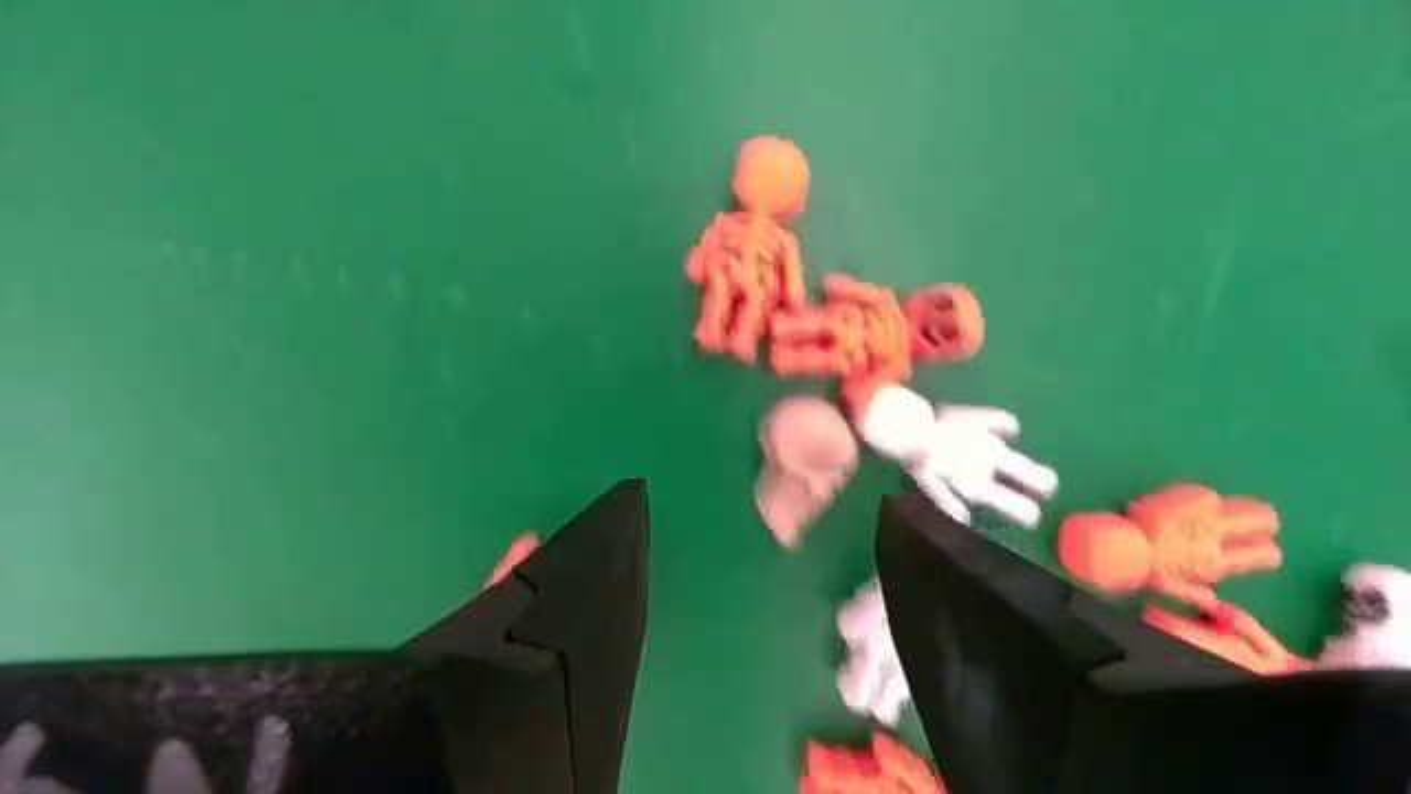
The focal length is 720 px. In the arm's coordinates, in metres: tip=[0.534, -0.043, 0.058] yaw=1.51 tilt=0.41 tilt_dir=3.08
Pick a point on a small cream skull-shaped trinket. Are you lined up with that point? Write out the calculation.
Small cream skull-shaped trinket: pixel (805, 433)
Where the gripper would land: (769, 508)
Error right in the picture ≈ 0.006 m
Error up in the picture ≈ 0.013 m
Picture right, in the arm's axes = (cos(yaw), sin(yaw)) = (cos(1.51), sin(1.51)) = (0.061, 0.998)
Picture up, in the arm's axes = (-sin(yaw), cos(yaw)) = (-0.998, 0.061)
Move = error right × picture right + error up × picture up = 0.006 × (0.061, 0.998) + 0.013 × (-0.998, 0.061) = (-0.013, 0.007) m
Target = tip + move = (0.534, -0.043) + (-0.013, 0.007) = (0.521, -0.036) m
Length of the move = √((-0.013)² + 0.007²) = 0.015 m
Lined up (within 0.02 m)? 0.015 < 0.02, so yes
